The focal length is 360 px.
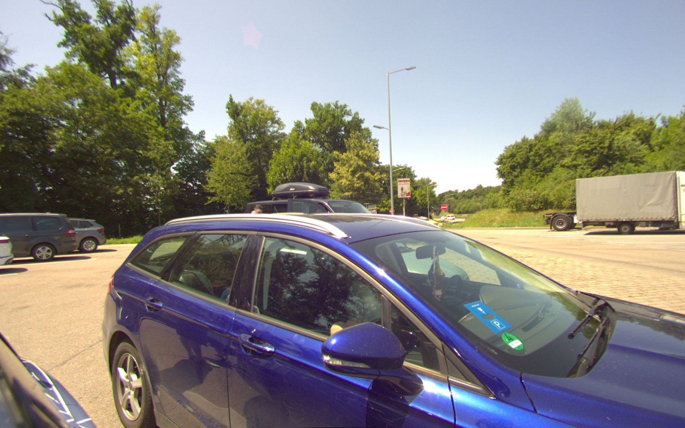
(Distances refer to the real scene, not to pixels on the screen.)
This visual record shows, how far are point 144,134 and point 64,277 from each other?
26519 millimetres

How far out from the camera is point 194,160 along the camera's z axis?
127ft

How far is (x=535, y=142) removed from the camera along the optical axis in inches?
1857

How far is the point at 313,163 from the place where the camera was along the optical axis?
34859mm

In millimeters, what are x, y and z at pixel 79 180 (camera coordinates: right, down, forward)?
(-17214, -2081, 23718)

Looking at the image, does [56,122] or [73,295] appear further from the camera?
[56,122]

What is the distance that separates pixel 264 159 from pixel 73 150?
105 feet

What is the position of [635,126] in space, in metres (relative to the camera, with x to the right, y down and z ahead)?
(32.58, -9.14, 38.82)

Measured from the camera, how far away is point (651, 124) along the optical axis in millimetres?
39750

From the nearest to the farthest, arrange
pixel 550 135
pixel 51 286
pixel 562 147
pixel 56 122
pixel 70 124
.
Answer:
pixel 51 286, pixel 56 122, pixel 70 124, pixel 562 147, pixel 550 135

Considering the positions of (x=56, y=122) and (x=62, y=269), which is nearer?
(x=62, y=269)

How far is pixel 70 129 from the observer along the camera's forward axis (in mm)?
24579

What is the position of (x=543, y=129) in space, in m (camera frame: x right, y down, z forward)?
(28.30, -11.07, 48.71)

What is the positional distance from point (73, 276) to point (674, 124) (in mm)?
49932

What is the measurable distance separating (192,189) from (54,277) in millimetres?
32257

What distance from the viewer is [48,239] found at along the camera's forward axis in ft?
41.5

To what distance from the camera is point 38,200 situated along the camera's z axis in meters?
21.6

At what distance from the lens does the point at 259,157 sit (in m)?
46.2

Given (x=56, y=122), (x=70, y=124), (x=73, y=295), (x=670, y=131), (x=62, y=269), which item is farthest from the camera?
(x=670, y=131)

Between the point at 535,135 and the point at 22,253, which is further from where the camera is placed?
the point at 535,135

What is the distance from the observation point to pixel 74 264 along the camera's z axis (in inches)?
483

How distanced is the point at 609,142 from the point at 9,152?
47.6m

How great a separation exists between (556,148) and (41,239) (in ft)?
173
